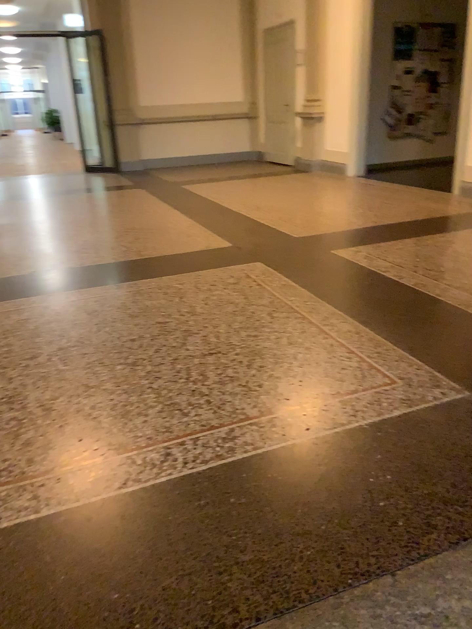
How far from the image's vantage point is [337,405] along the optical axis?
1.90 meters

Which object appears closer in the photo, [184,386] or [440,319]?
[184,386]

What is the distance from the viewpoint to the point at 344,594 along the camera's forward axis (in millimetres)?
1177

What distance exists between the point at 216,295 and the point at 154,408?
3.95 ft

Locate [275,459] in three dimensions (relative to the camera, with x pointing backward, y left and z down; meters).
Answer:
(-1.63, -0.13, 0.48)

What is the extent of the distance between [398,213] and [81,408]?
12.2 ft

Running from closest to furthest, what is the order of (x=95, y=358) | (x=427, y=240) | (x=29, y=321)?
(x=95, y=358) → (x=29, y=321) → (x=427, y=240)

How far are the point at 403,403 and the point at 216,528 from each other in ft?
2.86

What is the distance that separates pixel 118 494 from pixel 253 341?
3.57 feet

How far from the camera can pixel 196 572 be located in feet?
4.10

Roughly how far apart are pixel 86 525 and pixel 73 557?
4.2 inches

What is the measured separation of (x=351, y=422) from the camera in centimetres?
179

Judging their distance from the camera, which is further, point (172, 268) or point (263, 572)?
point (172, 268)

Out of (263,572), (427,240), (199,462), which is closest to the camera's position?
(263,572)

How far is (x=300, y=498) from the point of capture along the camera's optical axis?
1.46m

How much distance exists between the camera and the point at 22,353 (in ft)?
7.99

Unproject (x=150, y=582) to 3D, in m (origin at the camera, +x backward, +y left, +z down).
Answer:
(-1.23, 0.20, 0.65)

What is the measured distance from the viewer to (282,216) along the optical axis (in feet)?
16.0

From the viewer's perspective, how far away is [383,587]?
119 cm

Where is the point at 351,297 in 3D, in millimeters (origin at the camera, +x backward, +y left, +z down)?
(-2900, -649, -57)

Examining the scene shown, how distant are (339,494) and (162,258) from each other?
2645 mm

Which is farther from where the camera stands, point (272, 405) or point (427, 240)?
point (427, 240)

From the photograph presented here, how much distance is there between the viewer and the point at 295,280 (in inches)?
127
